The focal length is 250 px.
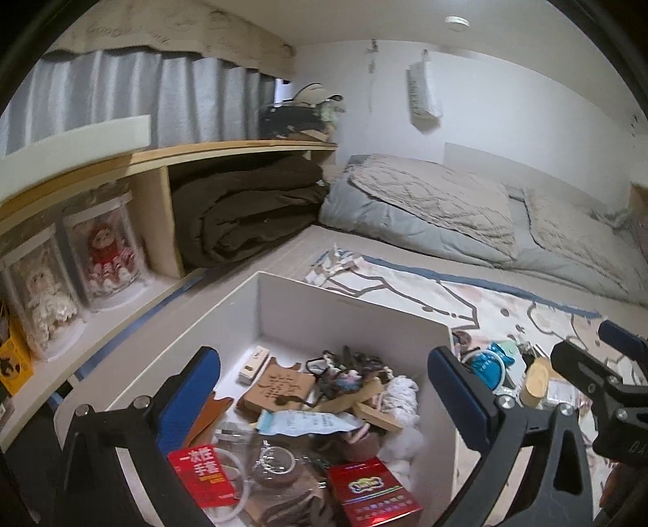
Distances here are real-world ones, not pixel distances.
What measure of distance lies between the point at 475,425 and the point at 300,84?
1.529 m

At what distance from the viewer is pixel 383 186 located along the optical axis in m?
0.823

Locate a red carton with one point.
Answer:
(373,492)

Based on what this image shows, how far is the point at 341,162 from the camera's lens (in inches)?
48.35

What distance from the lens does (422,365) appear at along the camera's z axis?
30.5cm

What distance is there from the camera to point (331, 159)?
123.3 centimetres

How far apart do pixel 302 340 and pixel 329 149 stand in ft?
3.481

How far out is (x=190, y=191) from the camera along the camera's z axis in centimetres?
45.7

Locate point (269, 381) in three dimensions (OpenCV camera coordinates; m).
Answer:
(-0.063, 0.126, 0.281)

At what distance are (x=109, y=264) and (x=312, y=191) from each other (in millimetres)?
637

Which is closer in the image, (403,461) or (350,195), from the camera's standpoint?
(403,461)

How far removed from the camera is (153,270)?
507mm

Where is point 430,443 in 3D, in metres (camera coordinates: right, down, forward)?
(0.107, 0.162, 0.188)

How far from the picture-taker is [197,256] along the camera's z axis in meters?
0.457

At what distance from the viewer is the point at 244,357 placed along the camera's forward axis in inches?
13.32

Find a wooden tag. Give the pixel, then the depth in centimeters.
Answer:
(280, 384), 27.7 centimeters

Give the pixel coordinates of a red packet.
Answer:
(204, 474)

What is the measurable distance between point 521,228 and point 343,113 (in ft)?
3.201

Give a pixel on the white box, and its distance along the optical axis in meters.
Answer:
[357, 307], 0.305 meters

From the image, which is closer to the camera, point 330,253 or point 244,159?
point 330,253

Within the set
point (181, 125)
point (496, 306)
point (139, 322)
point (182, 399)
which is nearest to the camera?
point (182, 399)
